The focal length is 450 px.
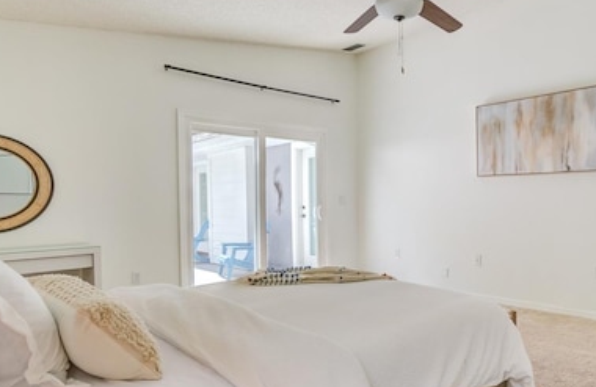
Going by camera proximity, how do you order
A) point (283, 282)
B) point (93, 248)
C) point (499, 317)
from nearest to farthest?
point (499, 317), point (283, 282), point (93, 248)

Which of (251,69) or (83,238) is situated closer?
(83,238)

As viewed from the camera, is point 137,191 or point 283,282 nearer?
point 283,282

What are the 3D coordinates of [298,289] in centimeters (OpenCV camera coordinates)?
(2, 51, 241)

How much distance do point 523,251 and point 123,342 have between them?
154 inches

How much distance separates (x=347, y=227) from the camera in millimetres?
6012

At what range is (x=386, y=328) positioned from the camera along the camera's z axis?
1.62m

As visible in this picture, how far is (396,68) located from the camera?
5.54m

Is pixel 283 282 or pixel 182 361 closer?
pixel 182 361

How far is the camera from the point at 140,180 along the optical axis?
4700 mm

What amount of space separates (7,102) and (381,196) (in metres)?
3.87

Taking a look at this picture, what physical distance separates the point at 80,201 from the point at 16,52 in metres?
1.31

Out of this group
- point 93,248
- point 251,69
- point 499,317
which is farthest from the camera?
point 251,69

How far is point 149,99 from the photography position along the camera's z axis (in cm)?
477

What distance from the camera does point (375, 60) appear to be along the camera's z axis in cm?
582

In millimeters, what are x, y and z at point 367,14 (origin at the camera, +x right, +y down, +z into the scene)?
(505, -1242, 3119)

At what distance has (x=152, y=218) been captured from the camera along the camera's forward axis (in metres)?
4.75

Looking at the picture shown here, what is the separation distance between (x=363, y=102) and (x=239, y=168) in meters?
1.92

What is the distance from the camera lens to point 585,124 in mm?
3599

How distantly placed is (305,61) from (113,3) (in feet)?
7.62

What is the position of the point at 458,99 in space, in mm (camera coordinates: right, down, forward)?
(1818, -1056, 4814)

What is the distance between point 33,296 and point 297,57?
463cm

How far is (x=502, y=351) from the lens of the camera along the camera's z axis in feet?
5.95
